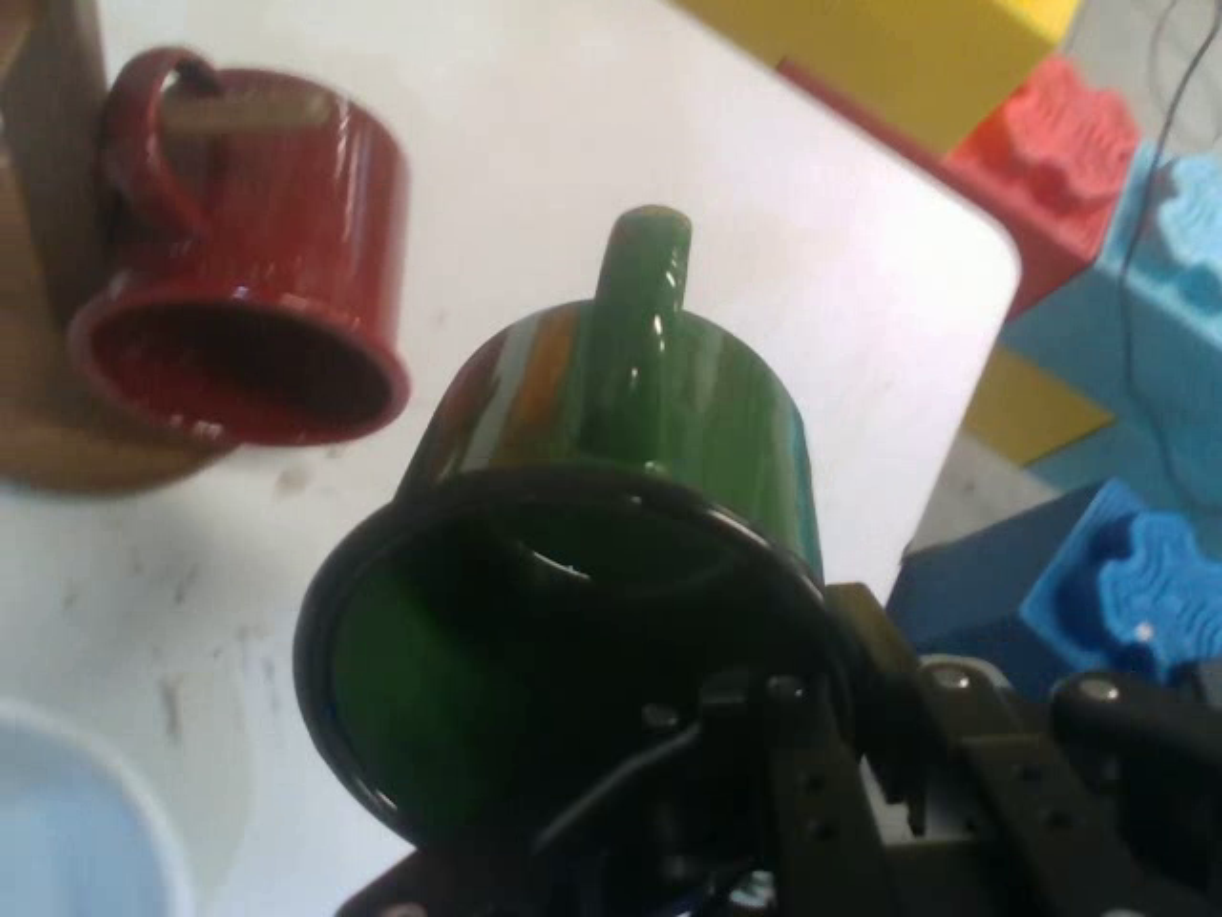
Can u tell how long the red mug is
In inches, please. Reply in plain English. It comes to about 4.7 inches.
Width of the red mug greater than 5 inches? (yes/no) No.
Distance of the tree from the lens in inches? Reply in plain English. It's 12.8 inches away.
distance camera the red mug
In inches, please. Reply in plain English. The camera is 12.5 inches from the red mug.
